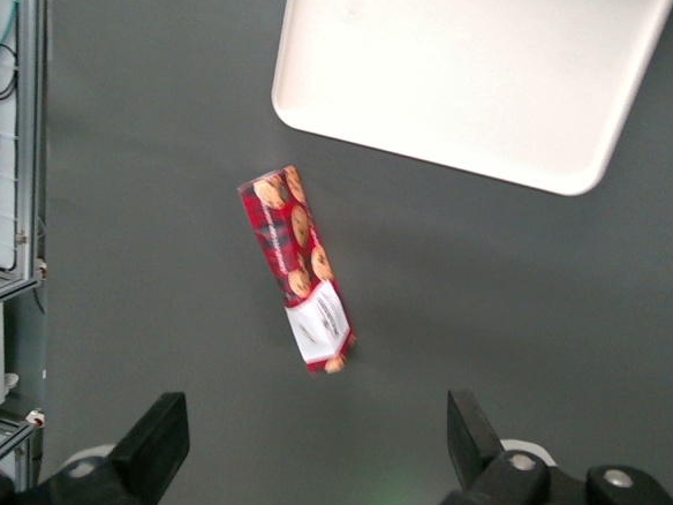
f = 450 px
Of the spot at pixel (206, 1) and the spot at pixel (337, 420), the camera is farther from the spot at pixel (337, 420).
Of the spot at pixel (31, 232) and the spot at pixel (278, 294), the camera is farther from the spot at pixel (31, 232).
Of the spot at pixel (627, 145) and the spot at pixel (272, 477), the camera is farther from the spot at pixel (272, 477).
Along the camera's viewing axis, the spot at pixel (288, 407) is 62.2 centimeters out.
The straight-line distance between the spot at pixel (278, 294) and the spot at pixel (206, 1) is 34.6 centimeters.
